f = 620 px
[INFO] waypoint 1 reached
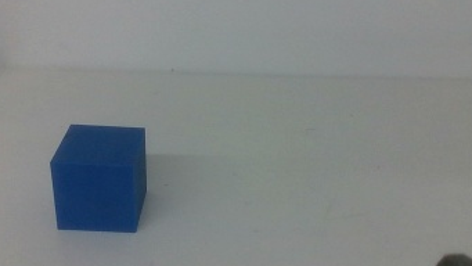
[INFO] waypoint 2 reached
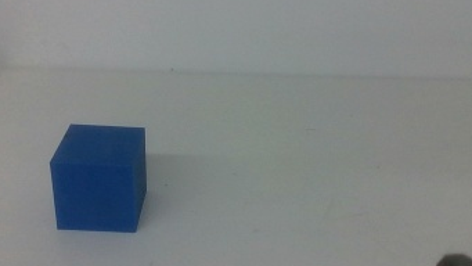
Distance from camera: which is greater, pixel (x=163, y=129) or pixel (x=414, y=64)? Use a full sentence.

Of pixel (x=163, y=129) and pixel (x=414, y=64), the camera is farther from pixel (x=414, y=64).

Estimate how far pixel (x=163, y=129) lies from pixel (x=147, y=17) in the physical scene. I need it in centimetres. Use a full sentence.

The segment joining pixel (x=147, y=17) and pixel (x=163, y=129) has a length of 14.2cm.

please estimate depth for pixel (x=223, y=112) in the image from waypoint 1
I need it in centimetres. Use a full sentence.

The distance between the camera and pixel (x=223, y=112) in the image from waypoint 1 comes out to 57.9cm.

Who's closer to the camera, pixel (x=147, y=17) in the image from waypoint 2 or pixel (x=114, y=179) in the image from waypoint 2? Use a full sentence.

For pixel (x=147, y=17) in the image from waypoint 2 versus pixel (x=114, y=179) in the image from waypoint 2, closer to the camera is pixel (x=114, y=179) in the image from waypoint 2.

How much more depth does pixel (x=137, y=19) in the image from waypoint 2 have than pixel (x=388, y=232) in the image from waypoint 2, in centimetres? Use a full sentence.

The range offset of pixel (x=137, y=19) in the image from waypoint 2 beyond pixel (x=388, y=232) in the image from waypoint 2 is 21.0cm.

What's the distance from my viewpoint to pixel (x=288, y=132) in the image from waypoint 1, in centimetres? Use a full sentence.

The distance between the lens and pixel (x=288, y=132) in the image from waypoint 1 is 54.4cm.

